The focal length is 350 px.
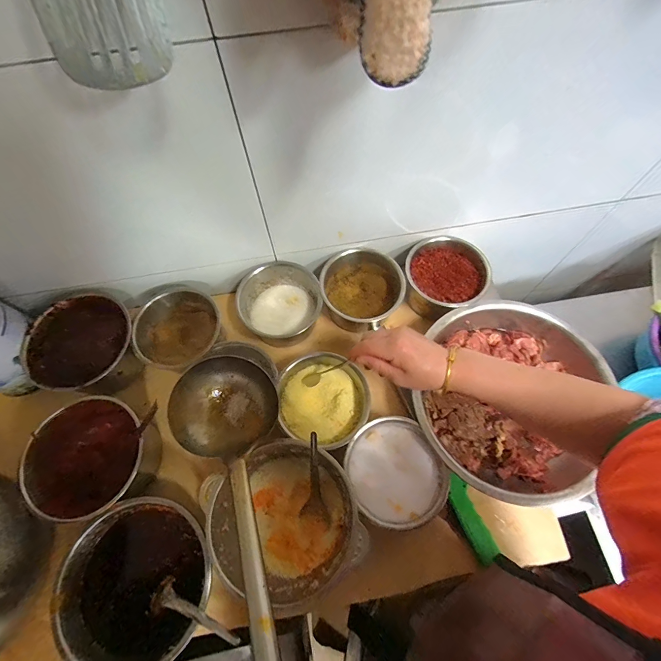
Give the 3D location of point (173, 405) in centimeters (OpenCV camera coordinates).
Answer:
(-18.7, 8.9, 41.3)

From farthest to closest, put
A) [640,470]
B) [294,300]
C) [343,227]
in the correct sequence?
1. [294,300]
2. [343,227]
3. [640,470]

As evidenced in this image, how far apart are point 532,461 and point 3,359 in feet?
2.536

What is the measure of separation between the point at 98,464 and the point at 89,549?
11.2 cm

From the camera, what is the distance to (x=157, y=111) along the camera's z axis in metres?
0.334

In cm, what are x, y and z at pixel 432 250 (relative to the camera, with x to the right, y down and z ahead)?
(18.0, -14.0, 61.2)

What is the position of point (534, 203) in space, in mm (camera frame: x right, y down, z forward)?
(746, -464, 1270)

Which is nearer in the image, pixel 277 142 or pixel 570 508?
pixel 277 142

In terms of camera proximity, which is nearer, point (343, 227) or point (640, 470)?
point (640, 470)

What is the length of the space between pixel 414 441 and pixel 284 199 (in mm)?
376

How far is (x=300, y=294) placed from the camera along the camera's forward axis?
0.613 meters

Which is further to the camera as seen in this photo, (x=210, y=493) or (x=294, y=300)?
(x=294, y=300)

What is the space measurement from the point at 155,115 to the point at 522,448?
61.7 cm

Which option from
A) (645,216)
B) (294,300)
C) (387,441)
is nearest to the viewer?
(387,441)

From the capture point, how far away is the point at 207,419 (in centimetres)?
42.9

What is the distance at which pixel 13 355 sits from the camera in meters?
0.504

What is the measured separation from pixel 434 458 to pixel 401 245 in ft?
1.101

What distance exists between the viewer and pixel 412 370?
384 millimetres

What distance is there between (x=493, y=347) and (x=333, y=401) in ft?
0.894

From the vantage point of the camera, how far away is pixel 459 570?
47.5cm

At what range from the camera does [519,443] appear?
0.513 metres

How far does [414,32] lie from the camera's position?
19.4 cm

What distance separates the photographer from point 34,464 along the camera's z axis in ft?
1.538
